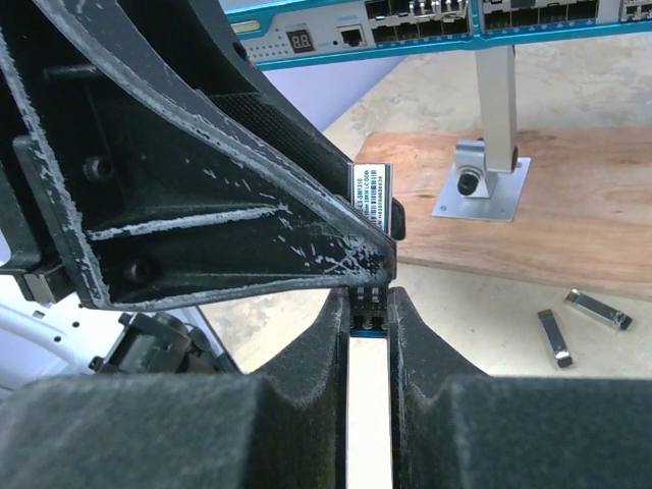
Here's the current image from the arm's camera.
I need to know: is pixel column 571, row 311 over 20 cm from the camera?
yep
